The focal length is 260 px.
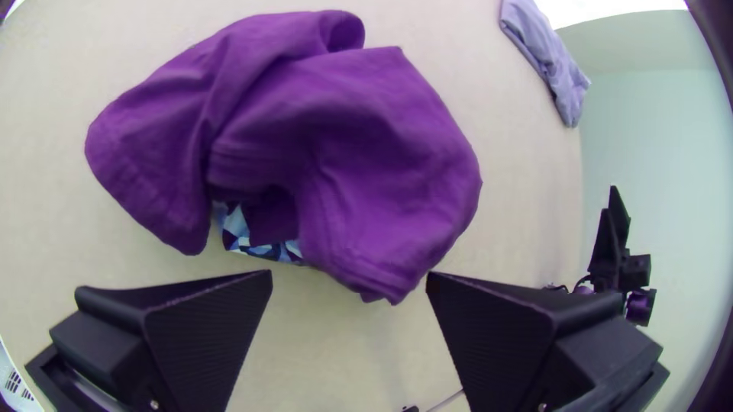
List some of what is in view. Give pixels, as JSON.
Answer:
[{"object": "dark t-shirt", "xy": [366, 152]}]

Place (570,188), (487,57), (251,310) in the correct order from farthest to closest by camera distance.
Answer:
(570,188)
(487,57)
(251,310)

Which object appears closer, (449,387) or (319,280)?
(319,280)

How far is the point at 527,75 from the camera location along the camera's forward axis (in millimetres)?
338

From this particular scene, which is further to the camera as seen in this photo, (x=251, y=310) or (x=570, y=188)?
(x=570, y=188)

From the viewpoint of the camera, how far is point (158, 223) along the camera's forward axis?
10.3 cm

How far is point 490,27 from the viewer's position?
11.65 inches

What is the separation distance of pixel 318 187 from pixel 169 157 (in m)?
0.072

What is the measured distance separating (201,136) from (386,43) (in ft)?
0.721

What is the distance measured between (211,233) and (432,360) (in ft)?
1.017

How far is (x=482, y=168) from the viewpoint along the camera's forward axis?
296mm

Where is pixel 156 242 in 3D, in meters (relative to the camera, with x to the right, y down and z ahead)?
(-0.155, 0.025, 0.172)

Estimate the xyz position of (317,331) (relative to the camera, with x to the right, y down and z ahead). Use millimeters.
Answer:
(-29, 115, 233)

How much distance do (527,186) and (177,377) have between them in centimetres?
45.1

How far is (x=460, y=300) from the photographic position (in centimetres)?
7.9

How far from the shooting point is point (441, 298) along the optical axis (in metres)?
0.093

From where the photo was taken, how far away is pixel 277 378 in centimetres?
22.1

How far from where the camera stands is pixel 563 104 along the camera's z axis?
0.367 meters
